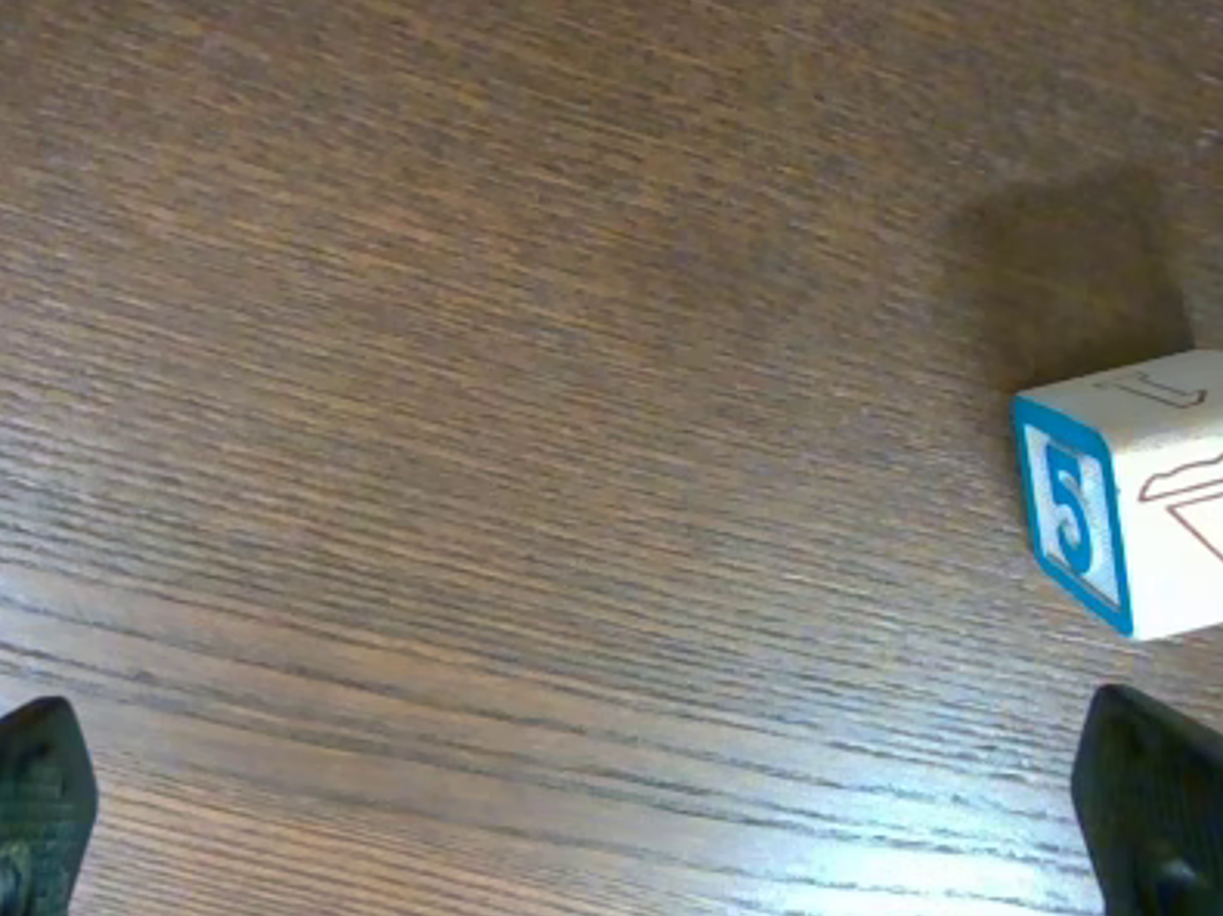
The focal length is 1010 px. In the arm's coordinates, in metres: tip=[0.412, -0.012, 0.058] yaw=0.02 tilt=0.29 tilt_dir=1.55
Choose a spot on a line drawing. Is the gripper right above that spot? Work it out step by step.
Line drawing: at (1212, 481)
Going straight down, the gripper lands at: (580, 532)
Gap right in the image ≈ 0.081 m
Gap up in the image ≈ 0.017 m
Image right, in the arm's axes = (cos(yaw), sin(yaw)) = (cos(0.02), sin(0.02)) = (1.000, 0.020)
Image up, in the arm's axes = (-sin(yaw), cos(yaw)) = (-0.020, 1.000)
Move = gap right × image right + gap up × image up = 0.081 × (1.000, 0.020) + 0.017 × (-0.020, 1.000) = (0.081, 0.019) m
New position = tip + move = (0.412, -0.012) + (0.081, 0.019) = (0.493, 0.007) m
Length of the move = √(0.081² + 0.019²) = 0.083 m
Lined up (within 0.02 m)? 0.083 ≥ 0.02, so no
